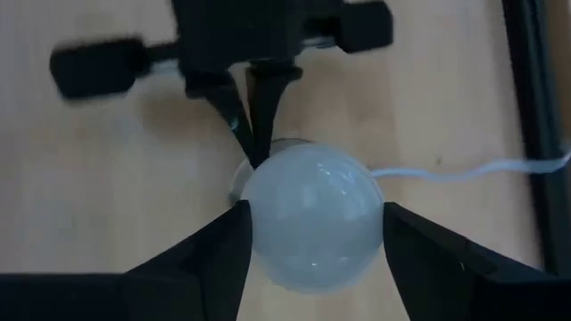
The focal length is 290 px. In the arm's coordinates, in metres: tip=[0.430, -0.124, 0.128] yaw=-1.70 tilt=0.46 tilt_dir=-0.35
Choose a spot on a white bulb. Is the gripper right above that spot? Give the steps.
White bulb: at (312, 193)
Going straight down, the gripper lands at: (314, 211)
Error right in the picture ≈ -0.003 m
Error up in the picture ≈ 0.007 m
Picture right, in the arm's axes = (cos(yaw), sin(yaw)) = (cos(-1.70), sin(-1.70)) = (-0.129, -0.992)
Picture up, in the arm's axes = (-sin(yaw), cos(yaw)) = (0.992, -0.129)
Move = error right * picture right + error up * picture up = -0.003 * (-0.129, -0.992) + 0.007 * (0.992, -0.129) = (0.007, 0.002) m
New position = tip + move = (0.430, -0.124) + (0.007, 0.002) = (0.437, -0.122) m
Length of the move = sqrt(0.007^2 + 0.002^2) = 0.007 m
Lined up (within 0.02 m)? 0.007 < 0.02, so yes
